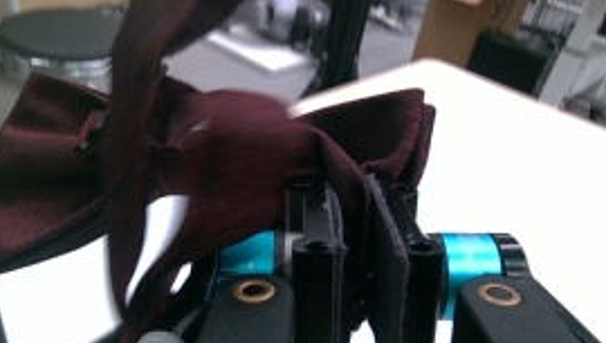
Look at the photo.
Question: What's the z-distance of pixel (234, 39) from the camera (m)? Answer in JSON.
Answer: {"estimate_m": 2.378}

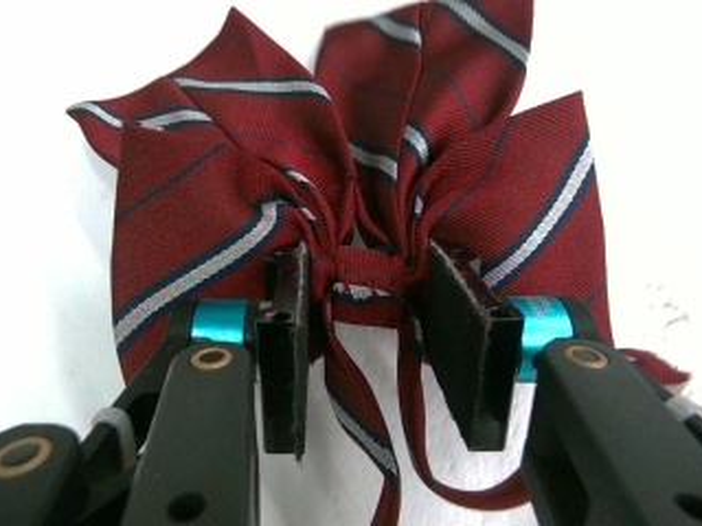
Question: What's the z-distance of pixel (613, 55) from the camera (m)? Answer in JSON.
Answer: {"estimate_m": 0.164}

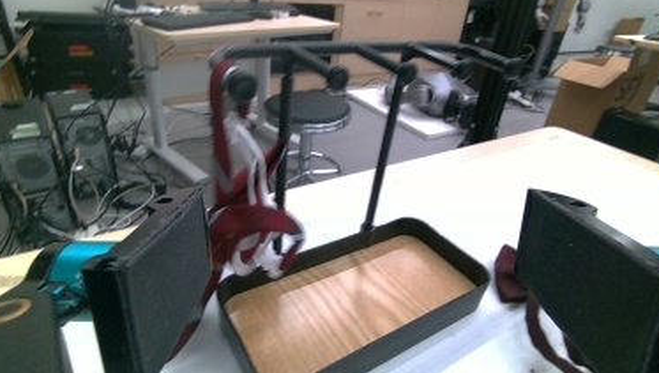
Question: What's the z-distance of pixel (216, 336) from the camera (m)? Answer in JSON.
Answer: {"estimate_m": 0.269}

